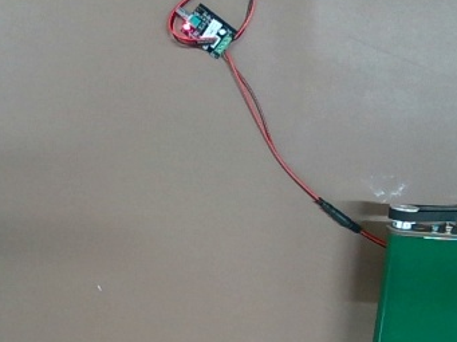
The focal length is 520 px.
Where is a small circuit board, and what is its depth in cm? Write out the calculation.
Pixel: (208, 26)
Endpoints: (188, 16), (228, 46)
Span in the image = sqrt((228 - 188)^2 + (46 - 16)^2) = 50 px
Real span: about 5.1 cm
Distance from the camera = focal length * real span / span in the image = 520 * 5.1 / 50 = 53.0 cm
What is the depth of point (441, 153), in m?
0.56
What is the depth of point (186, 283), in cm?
59.4
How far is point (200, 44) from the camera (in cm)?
54.6
